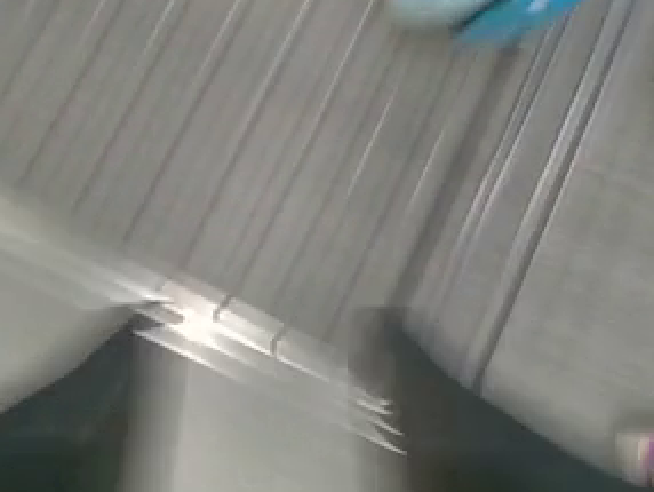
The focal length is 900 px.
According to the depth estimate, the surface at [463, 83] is 463 mm from the camera.
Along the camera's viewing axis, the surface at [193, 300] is 434 mm out.
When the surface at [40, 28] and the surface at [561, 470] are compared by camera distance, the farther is the surface at [40, 28].
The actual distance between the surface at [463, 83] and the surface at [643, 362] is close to 166 mm.
